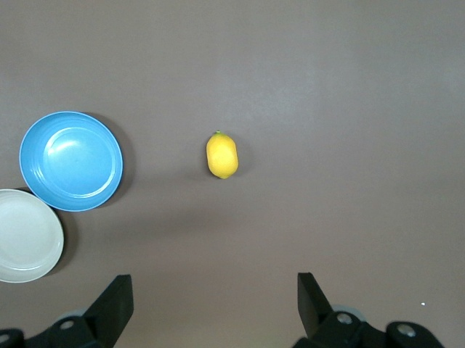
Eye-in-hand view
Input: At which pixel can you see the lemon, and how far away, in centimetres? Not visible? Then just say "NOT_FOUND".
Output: (221, 155), 51.5 centimeters
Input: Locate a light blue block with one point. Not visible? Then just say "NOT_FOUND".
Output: NOT_FOUND
